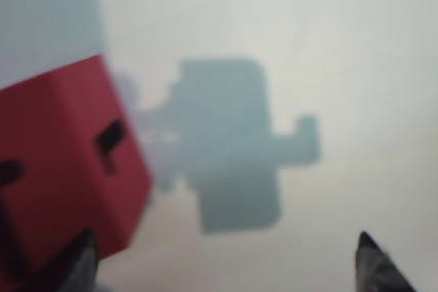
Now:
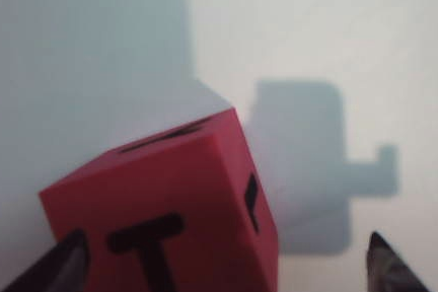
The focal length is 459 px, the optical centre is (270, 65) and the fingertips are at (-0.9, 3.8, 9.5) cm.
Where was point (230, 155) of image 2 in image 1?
[81, 100]
